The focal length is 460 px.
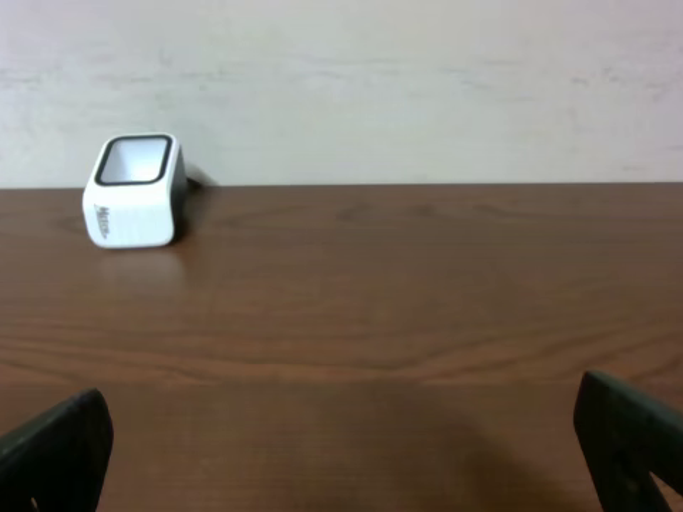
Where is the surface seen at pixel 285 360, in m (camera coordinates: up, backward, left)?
(-0.076, -0.336, 0.041)

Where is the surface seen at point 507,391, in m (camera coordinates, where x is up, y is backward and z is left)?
(-0.091, -0.310, -0.111)

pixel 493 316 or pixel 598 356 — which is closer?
pixel 598 356

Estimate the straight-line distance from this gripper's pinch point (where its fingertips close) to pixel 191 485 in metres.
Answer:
0.201

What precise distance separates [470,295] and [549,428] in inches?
5.50

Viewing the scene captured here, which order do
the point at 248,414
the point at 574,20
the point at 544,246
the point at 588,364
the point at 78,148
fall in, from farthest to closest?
the point at 78,148
the point at 574,20
the point at 544,246
the point at 588,364
the point at 248,414

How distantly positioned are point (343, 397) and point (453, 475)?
8.3cm

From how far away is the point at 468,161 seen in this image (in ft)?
1.943

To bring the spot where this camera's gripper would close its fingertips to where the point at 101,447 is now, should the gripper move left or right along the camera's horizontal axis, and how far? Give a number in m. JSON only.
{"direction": "left", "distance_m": 0.046}

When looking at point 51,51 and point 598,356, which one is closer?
point 598,356

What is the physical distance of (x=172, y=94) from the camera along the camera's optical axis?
1.820ft

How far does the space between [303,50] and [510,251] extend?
321mm

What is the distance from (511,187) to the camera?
59.8 cm

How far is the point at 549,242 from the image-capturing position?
18.84 inches

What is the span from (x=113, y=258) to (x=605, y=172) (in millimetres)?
598

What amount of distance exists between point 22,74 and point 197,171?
232mm

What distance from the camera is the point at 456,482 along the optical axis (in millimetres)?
254

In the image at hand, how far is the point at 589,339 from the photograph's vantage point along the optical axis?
1.158 feet

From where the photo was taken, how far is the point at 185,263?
452mm

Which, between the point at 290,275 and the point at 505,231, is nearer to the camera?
the point at 290,275

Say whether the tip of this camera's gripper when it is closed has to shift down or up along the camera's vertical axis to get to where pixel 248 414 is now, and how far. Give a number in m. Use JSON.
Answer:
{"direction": "down", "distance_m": 0.067}

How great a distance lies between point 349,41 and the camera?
52.4 cm

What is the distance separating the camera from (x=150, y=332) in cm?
36.5

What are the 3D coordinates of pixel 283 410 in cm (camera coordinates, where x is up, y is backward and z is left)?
(-10.0, -29.8, 3.7)

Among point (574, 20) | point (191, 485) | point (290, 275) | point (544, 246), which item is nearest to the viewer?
point (191, 485)

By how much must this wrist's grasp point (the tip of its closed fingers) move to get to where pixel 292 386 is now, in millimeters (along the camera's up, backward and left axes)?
(-55, -221, 31)

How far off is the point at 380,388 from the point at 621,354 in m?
0.180
